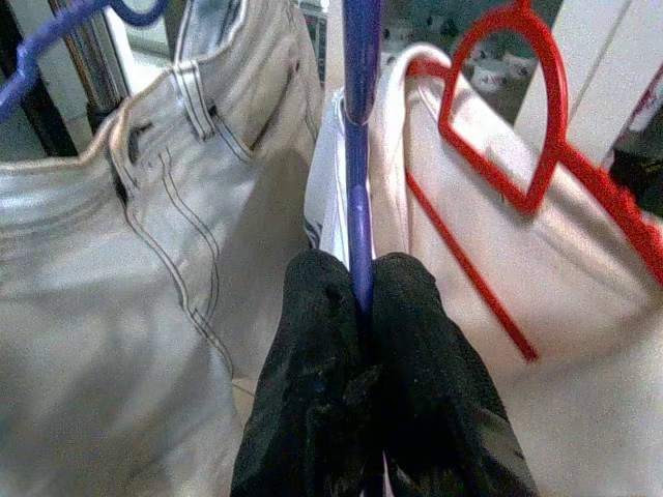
<question>Say which is nearer to the lens: pixel (149, 201) or pixel (207, 343).</question>
<answer>Pixel (149, 201).</answer>
<question>How much is the distance from pixel (149, 201) to pixel (651, 359) in cm? Round it.</question>
<answer>22 cm.</answer>
<question>Is the camera more than 10 cm away from pixel (217, 191)?</question>
<answer>Yes.</answer>
<question>For pixel (591, 106) and pixel (136, 174), whose distance to the camera is larger?</question>
<answer>Pixel (591, 106).</answer>
<question>closest to cam between pixel (651, 359) and pixel (359, 420)?</question>
<answer>Pixel (359, 420).</answer>
